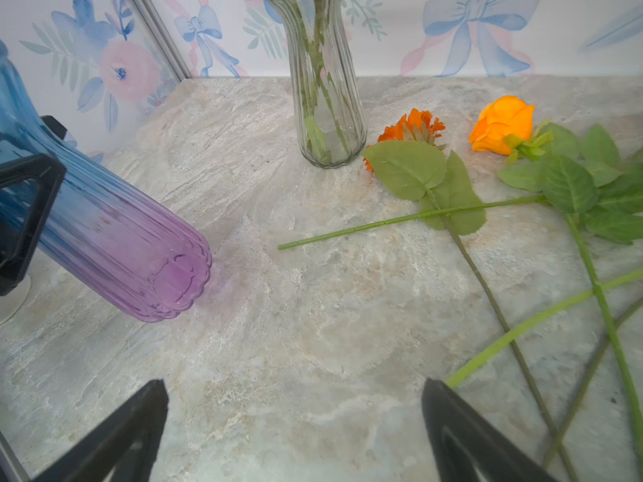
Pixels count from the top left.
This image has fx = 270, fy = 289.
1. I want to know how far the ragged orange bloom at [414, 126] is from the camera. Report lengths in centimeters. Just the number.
34.1
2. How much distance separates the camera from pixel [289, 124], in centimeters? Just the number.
50.5
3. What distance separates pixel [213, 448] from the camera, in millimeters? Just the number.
259
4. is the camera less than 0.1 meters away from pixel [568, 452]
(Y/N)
N.
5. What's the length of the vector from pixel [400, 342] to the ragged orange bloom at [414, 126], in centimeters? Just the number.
23.6
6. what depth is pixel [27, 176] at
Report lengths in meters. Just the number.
0.154
